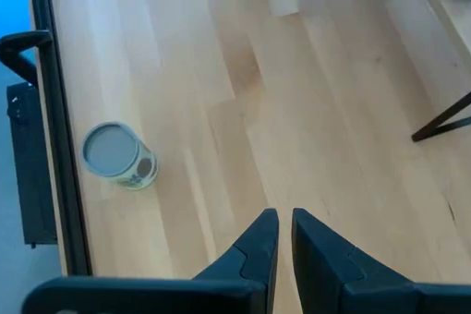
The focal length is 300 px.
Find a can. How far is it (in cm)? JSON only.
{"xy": [120, 161], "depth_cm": 33.9}
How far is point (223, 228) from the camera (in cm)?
39.8
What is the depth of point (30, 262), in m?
1.194
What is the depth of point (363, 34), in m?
0.481
